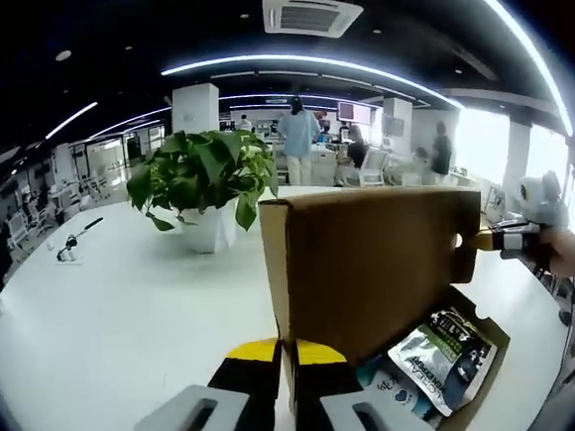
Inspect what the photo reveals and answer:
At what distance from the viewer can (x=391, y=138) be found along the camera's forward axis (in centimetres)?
316.2

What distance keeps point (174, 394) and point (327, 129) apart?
6.408 meters

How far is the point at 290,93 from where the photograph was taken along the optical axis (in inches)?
215.35

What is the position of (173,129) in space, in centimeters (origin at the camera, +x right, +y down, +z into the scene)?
(-287.6, -231.3, 449.4)

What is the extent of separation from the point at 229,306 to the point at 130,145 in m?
6.429

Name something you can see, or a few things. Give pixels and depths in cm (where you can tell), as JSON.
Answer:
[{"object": "silver-black pouch", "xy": [443, 357], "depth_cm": 15.5}, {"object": "potted green plant", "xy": [208, 183]}, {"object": "brown cardboard shoe box", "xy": [476, 406]}]

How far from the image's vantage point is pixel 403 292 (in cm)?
18.4

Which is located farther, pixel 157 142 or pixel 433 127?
pixel 157 142

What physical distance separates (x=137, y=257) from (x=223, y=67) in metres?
4.779

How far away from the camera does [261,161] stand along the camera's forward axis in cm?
46.1

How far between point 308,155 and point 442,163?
6.836 ft

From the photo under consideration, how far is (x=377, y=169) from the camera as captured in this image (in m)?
2.596

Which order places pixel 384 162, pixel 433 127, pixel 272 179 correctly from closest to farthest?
pixel 272 179 → pixel 384 162 → pixel 433 127

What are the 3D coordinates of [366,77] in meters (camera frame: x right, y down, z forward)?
(1.778, -3.251, 3.818)

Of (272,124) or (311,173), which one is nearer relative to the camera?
(311,173)

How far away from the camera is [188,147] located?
33.1 cm

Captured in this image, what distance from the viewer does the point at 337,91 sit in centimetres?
521.7

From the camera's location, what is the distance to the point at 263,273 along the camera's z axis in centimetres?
42.0
